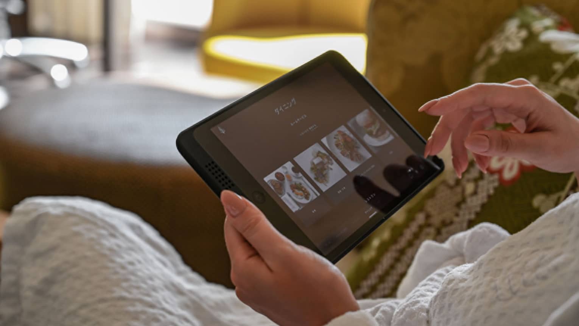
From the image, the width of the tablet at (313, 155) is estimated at 14.6 centimeters.
